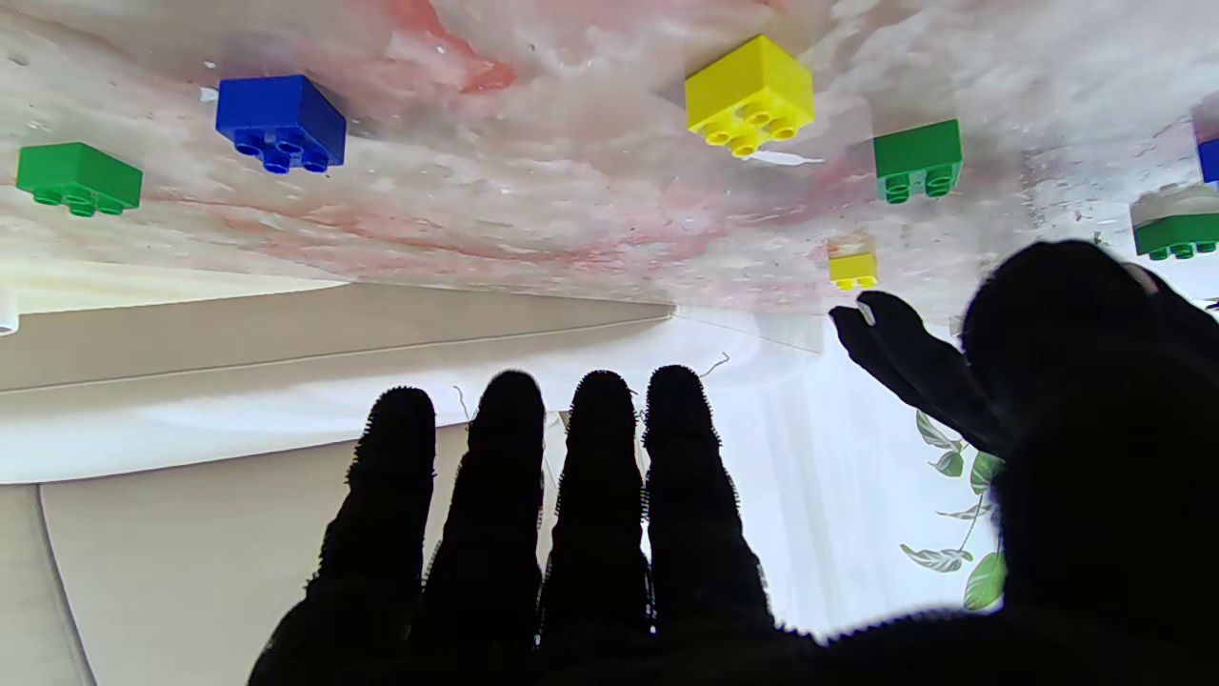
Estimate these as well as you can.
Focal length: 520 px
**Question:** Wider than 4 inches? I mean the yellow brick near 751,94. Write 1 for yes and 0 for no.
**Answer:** 0

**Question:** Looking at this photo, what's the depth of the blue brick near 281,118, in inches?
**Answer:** ~7.1 inches

